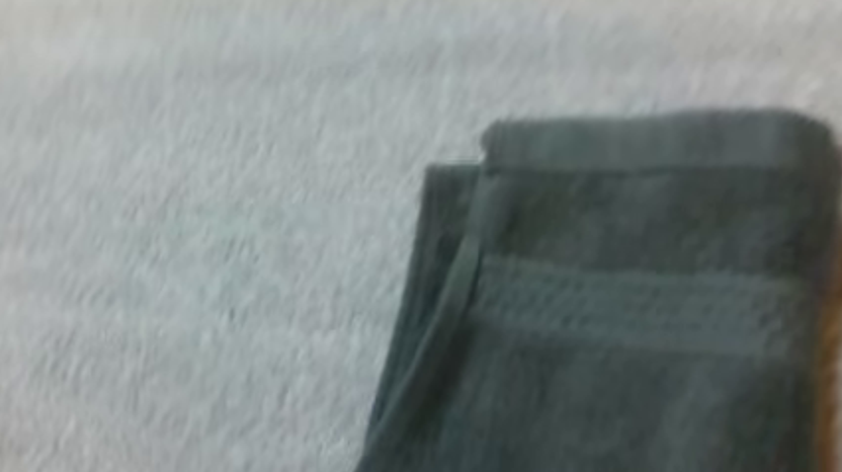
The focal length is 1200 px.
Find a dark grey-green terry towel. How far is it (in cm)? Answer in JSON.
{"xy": [536, 366], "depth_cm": 36.7}
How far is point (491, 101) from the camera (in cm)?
43.6
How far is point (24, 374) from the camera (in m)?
0.49
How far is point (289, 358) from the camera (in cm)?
44.1
